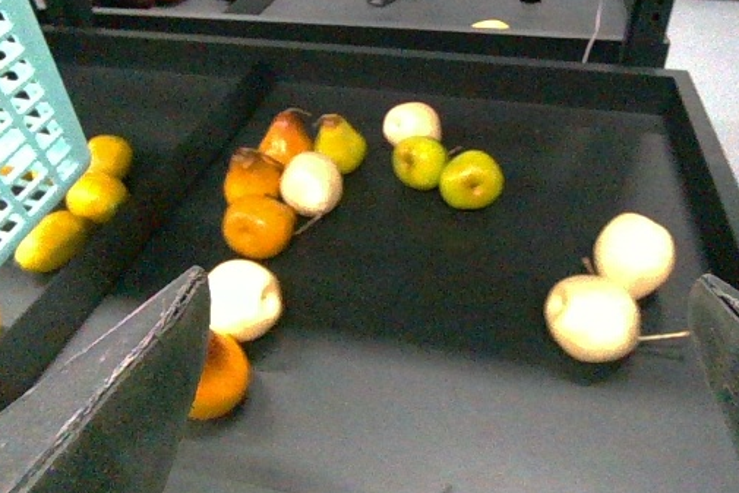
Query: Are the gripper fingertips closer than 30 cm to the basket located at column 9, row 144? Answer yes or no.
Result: no
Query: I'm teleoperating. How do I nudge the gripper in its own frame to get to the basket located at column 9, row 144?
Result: left: 26.7 cm, down: 11.0 cm and forward: 25.8 cm
